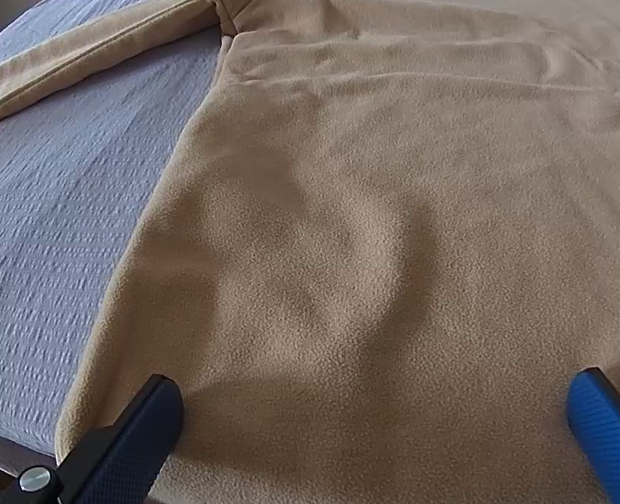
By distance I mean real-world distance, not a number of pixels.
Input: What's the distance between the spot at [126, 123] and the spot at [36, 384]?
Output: 0.136 m
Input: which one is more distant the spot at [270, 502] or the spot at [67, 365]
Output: the spot at [67, 365]
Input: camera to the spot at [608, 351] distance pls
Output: 0.108 m
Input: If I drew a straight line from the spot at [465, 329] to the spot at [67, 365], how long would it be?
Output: 0.123 m
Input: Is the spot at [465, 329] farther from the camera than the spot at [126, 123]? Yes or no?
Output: no
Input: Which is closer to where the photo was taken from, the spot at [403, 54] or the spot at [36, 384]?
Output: the spot at [36, 384]
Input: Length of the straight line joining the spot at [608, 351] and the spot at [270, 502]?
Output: 0.098 m
